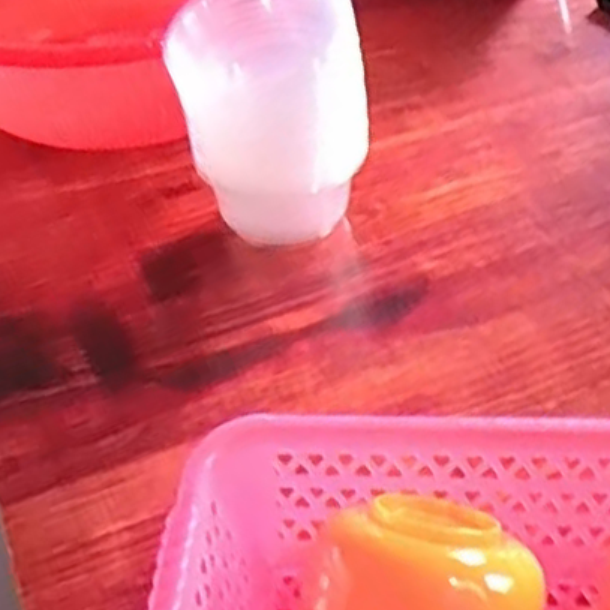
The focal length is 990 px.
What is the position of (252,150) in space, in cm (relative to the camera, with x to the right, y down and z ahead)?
(-3.4, -10.0, 63.7)

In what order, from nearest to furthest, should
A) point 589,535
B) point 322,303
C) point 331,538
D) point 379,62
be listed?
point 331,538
point 589,535
point 322,303
point 379,62

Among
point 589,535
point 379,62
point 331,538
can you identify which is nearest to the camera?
point 331,538

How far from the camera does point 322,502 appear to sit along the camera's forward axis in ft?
1.593

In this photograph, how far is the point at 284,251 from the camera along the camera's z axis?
0.680 m

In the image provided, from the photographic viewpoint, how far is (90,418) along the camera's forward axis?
0.587 meters

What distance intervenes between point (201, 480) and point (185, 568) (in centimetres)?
4.2

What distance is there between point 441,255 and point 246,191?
140 mm

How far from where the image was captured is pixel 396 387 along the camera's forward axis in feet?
1.915

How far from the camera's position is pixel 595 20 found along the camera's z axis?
0.922m

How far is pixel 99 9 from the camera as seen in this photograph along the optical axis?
104.8cm

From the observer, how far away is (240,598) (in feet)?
1.539

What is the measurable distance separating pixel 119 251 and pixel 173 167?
104 millimetres

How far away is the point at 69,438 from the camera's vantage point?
57.8 cm

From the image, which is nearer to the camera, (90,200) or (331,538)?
(331,538)

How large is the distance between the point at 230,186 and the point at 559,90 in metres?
0.325

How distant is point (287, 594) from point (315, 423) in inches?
3.55

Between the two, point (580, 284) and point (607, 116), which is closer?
point (580, 284)

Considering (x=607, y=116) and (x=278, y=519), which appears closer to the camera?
(x=278, y=519)

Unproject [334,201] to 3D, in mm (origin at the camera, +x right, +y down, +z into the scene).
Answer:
(20, -70, 665)

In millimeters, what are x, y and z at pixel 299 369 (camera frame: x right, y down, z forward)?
(-4, 38, 601)

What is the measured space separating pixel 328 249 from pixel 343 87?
0.415 feet

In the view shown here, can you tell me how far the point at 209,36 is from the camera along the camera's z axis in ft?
2.138
